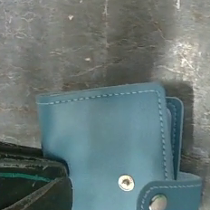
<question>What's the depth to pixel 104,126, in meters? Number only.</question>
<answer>0.183</answer>
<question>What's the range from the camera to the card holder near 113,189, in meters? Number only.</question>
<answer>0.187</answer>
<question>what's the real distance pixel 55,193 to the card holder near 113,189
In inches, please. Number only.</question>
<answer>2.3</answer>
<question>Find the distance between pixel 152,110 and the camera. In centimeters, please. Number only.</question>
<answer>17.2</answer>
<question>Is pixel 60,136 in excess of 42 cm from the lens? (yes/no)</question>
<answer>No</answer>
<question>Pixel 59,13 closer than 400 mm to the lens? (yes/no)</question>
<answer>Yes</answer>
